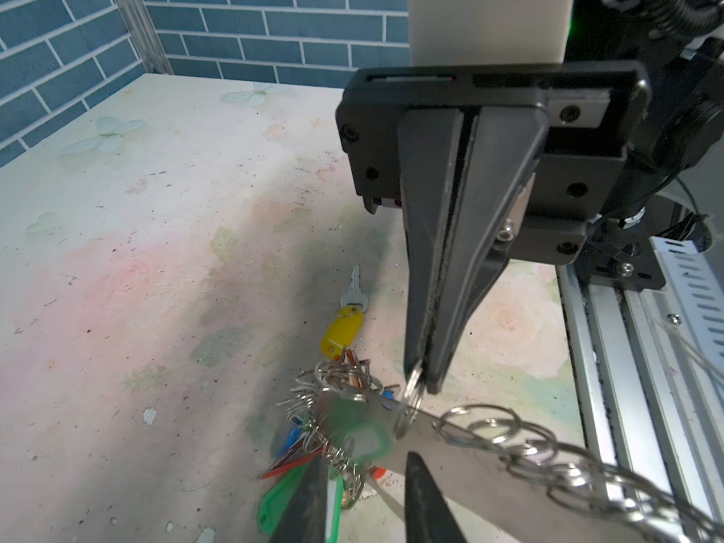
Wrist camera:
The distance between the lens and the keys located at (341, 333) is twenty-seven centimetres.
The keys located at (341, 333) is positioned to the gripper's left.
